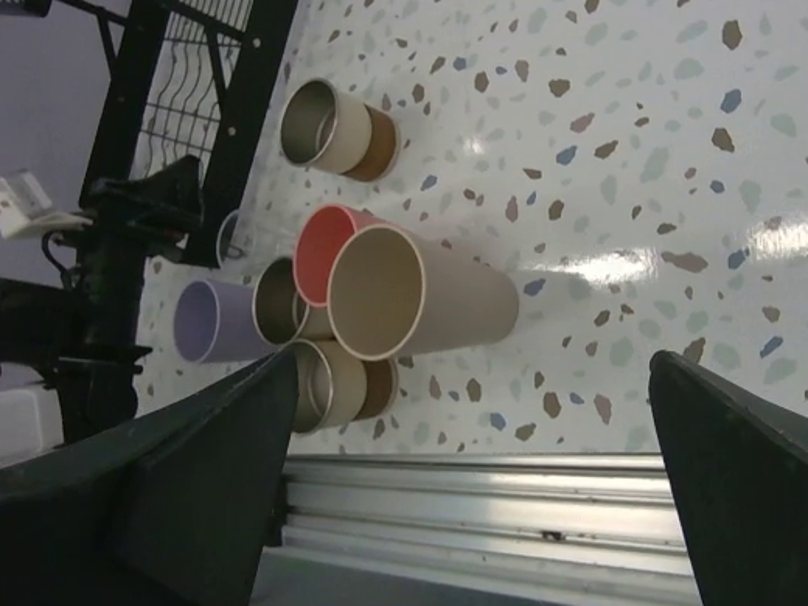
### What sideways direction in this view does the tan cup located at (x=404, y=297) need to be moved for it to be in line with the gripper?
Right

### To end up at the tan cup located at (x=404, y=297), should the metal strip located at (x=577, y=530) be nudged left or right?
Left

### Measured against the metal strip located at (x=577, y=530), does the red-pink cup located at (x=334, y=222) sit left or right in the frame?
Left

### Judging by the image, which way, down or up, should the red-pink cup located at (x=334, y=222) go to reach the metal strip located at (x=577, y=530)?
Down

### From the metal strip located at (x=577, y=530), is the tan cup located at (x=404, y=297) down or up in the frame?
Up

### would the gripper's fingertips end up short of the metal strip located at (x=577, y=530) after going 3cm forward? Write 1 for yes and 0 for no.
1

